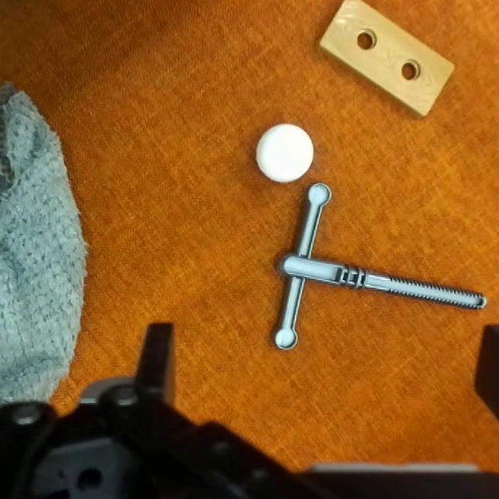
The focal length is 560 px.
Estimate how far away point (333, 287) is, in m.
0.396
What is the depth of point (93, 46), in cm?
37.1
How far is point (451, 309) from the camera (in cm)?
40.8
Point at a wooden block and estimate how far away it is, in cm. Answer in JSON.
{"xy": [366, 40], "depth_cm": 38.3}
